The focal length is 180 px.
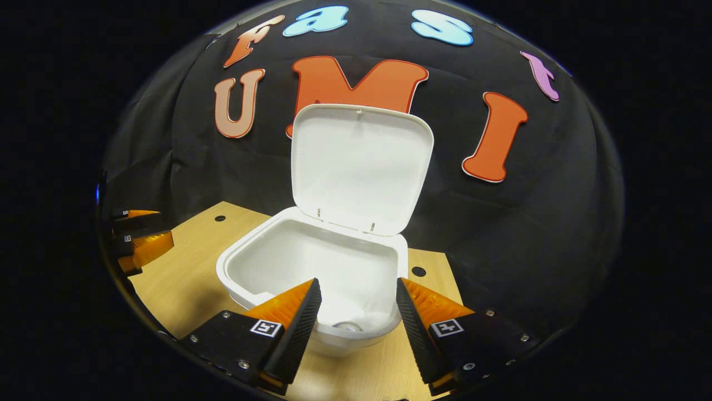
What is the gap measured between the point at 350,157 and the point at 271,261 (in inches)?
8.52

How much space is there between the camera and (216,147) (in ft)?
1.72

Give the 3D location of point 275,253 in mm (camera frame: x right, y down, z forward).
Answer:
(-132, 88, 255)

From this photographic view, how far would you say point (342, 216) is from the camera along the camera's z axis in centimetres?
27.2

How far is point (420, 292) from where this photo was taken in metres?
0.11

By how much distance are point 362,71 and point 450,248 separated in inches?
26.87

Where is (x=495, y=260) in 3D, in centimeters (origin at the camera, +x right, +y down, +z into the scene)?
(50.3, 22.8, 47.2)

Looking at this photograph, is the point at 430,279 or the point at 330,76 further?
the point at 430,279

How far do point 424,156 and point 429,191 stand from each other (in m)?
0.29

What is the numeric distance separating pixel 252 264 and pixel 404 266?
0.672ft

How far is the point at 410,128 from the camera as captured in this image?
189 millimetres

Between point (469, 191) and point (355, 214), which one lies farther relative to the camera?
point (469, 191)

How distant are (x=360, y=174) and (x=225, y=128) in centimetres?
61.1

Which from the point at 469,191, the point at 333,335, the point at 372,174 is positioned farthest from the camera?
the point at 469,191

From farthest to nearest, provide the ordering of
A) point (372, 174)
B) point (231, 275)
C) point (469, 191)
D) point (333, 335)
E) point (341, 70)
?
point (469, 191)
point (341, 70)
point (372, 174)
point (231, 275)
point (333, 335)

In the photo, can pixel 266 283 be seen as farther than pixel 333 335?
Yes

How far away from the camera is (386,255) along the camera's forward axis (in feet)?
0.84

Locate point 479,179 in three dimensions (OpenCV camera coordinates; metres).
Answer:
(0.335, -0.081, 0.398)

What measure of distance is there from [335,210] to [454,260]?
0.56 metres

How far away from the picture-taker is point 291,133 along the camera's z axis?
442 millimetres

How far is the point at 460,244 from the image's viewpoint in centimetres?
54.7

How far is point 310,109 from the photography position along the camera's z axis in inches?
8.20

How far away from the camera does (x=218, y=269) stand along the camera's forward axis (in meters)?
0.14
